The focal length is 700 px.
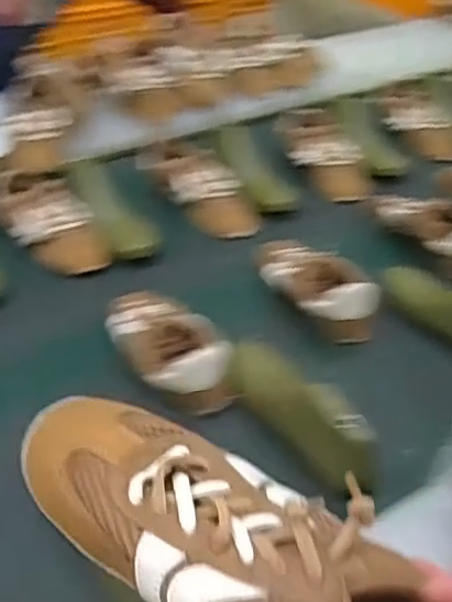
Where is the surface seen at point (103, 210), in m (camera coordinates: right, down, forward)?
(-0.178, -0.130, 1.053)

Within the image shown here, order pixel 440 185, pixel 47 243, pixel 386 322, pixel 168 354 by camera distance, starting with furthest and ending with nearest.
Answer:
pixel 440 185
pixel 47 243
pixel 386 322
pixel 168 354

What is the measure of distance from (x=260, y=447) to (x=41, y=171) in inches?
24.16

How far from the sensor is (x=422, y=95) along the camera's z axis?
54.66 inches

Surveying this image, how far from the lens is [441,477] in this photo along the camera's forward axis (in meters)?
0.621

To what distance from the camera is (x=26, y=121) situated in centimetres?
121.9

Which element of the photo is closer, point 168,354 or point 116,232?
point 168,354

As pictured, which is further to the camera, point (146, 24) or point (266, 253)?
point (146, 24)

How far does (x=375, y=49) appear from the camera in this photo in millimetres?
1573

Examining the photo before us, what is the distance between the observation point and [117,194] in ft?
3.511

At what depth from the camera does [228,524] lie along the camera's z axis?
0.263 m

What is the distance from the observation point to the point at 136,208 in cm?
106.7

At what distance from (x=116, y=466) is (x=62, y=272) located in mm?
738

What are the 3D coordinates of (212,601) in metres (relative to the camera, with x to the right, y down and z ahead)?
(-0.005, 0.109, 0.243)

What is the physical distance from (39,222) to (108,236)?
0.321ft

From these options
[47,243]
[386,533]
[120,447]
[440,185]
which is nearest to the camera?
[120,447]

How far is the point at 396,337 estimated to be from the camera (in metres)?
0.898

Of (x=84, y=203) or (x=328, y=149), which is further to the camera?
(x=328, y=149)

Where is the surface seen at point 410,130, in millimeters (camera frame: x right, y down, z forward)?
(346, -315, 1322)

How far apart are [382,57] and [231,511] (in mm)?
1433

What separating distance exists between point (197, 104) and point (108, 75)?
173 mm

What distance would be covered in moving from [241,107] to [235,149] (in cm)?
22.5

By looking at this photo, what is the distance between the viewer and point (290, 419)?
0.692m
